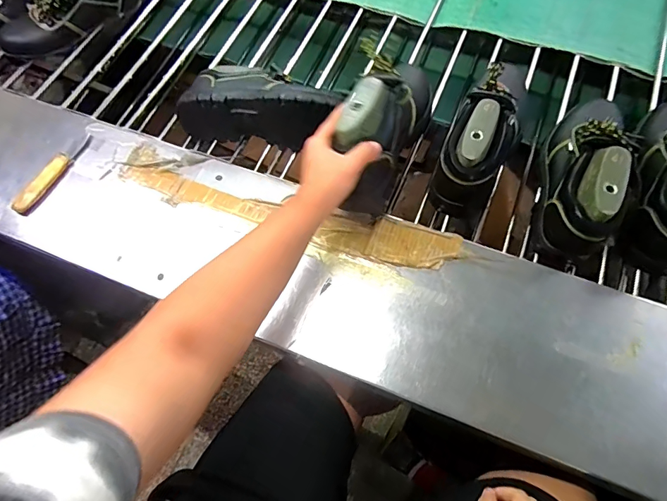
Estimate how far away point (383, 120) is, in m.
0.560
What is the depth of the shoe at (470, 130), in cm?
67.6
